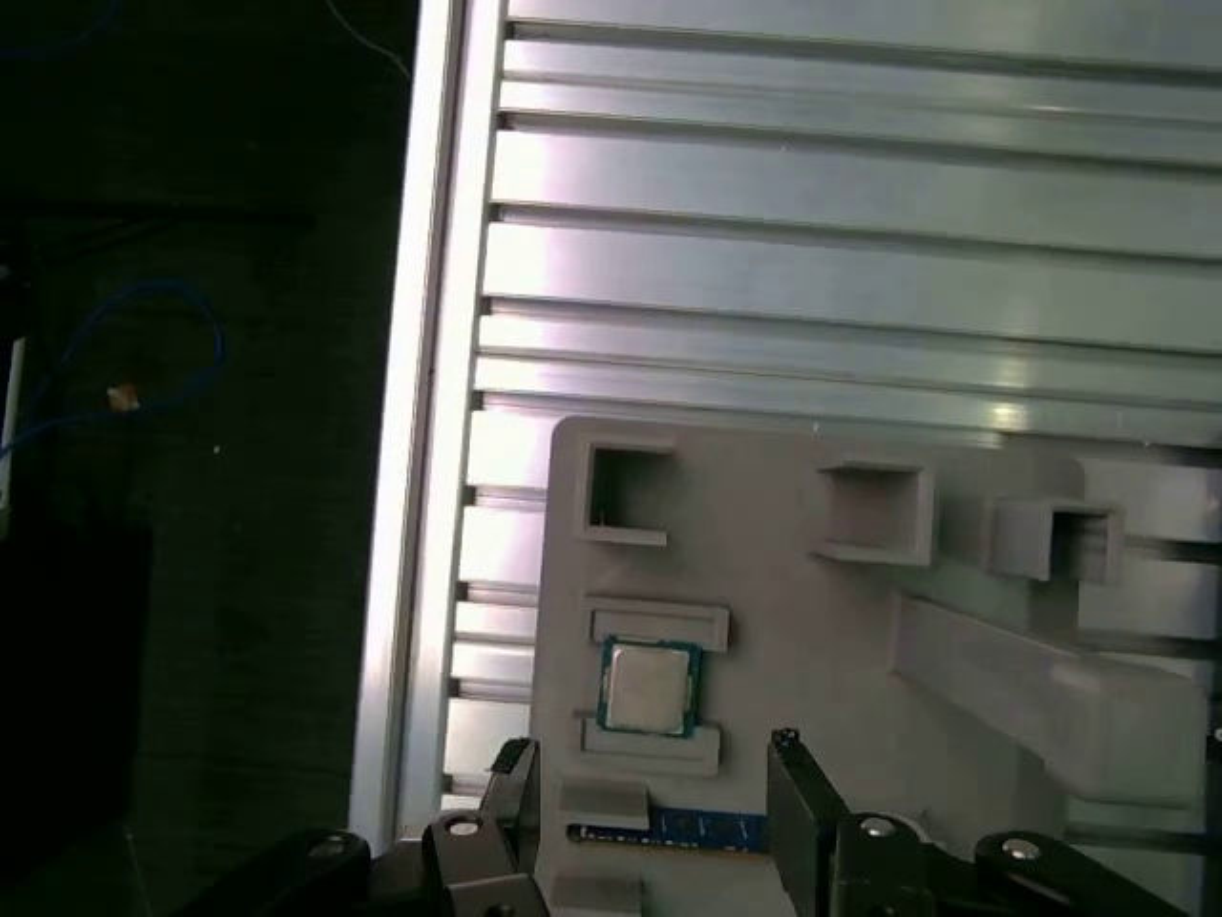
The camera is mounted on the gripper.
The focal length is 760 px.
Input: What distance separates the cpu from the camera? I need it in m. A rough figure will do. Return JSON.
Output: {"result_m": 0.29}
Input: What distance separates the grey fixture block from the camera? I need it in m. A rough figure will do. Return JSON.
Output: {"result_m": 0.30}
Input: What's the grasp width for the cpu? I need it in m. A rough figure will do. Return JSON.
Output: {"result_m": 0.04}
